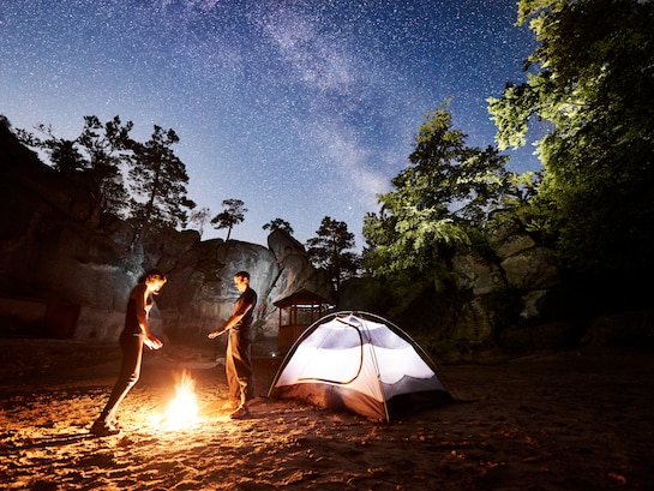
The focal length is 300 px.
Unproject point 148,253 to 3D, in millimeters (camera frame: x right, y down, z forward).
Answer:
(-18748, 888, 30201)

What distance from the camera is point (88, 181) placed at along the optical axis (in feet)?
66.1

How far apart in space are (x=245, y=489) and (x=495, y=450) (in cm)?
280

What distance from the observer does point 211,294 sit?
101 ft

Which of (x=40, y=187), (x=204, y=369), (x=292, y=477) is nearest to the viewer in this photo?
(x=292, y=477)

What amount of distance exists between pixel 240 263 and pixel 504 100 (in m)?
28.8

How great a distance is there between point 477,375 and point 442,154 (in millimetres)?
12698

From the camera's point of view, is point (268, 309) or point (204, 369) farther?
point (268, 309)

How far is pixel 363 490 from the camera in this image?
263 cm

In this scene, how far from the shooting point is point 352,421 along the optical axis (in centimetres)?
479

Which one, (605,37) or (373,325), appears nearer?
(373,325)

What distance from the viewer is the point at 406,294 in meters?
21.8

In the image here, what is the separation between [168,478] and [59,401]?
498cm

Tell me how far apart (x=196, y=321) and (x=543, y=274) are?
29050mm

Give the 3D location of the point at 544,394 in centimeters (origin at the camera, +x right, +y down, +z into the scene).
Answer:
(448, 309, 653)

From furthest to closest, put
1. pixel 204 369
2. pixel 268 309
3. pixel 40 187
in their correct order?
pixel 268 309
pixel 40 187
pixel 204 369

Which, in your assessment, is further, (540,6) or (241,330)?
(540,6)

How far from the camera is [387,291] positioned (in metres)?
22.8

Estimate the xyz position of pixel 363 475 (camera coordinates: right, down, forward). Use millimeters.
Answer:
(337, 2222, 2920)

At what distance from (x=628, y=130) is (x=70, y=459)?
1240 centimetres

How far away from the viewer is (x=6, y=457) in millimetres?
2980

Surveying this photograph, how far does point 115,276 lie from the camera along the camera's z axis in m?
17.9

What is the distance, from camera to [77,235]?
16496mm
